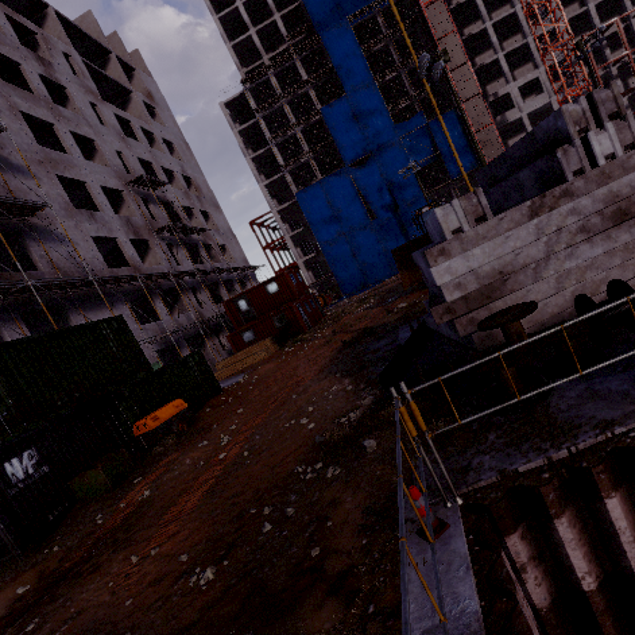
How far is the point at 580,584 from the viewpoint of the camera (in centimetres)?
389

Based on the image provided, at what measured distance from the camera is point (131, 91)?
4613 cm

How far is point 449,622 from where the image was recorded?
2932mm

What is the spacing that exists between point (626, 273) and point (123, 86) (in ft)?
163

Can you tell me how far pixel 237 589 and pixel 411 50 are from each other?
2538 inches

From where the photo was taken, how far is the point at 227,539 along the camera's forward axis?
608 centimetres

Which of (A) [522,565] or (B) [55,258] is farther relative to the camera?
(B) [55,258]

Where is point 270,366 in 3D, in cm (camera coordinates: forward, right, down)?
(2410, -252, 277)

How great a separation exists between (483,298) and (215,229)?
4563cm

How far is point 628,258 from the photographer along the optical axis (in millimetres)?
6352

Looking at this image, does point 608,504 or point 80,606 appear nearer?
point 608,504

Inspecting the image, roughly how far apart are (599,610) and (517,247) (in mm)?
4787

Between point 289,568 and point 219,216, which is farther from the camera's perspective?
point 219,216

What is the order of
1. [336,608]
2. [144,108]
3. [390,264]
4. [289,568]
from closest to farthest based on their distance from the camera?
[336,608]
[289,568]
[144,108]
[390,264]

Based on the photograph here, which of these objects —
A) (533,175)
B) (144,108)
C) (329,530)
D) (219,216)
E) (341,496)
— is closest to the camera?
(329,530)

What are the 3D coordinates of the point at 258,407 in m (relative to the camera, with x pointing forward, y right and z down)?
(14.33, -1.91, 3.03)

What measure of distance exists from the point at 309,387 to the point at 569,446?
31.3 feet

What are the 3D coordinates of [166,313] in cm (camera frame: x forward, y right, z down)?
(3208, -1065, -15)

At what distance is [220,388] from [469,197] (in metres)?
18.1

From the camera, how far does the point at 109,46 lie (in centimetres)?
4634

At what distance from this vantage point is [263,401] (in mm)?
14987

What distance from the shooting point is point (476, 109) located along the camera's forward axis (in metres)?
55.2

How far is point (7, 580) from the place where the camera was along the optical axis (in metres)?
9.33
